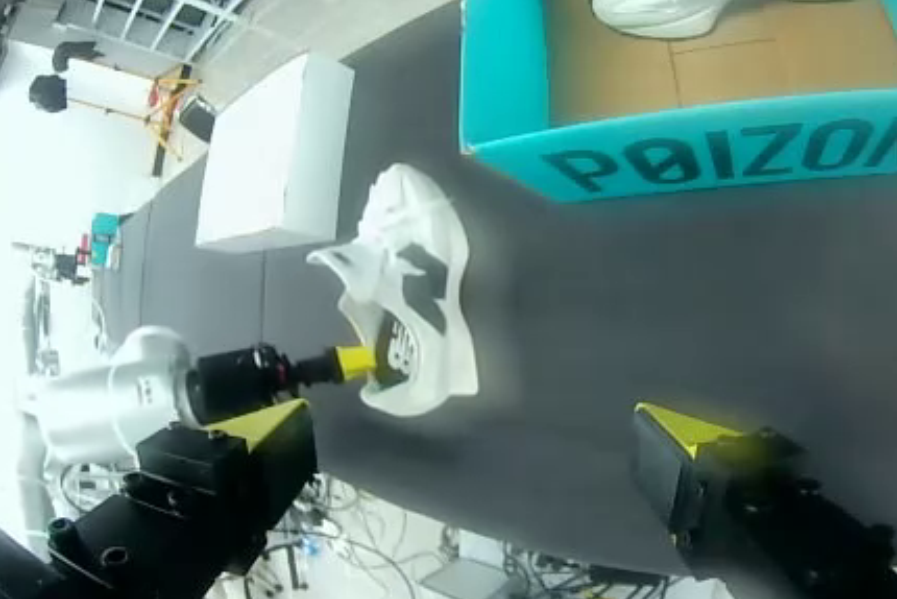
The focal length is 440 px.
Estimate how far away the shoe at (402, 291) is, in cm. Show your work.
Actual span ≈ 14.3 cm
Edge pixels: (344, 314), (467, 266)
Apparent span = √((467 − 344)² + (314 − 266)²) = 132 px
Depth = focal length × actual span / apparent span = 440 × 14.3 / 132 = 47.7 cm
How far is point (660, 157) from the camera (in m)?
0.294
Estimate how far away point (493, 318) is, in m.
0.466
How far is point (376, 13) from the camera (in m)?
2.043
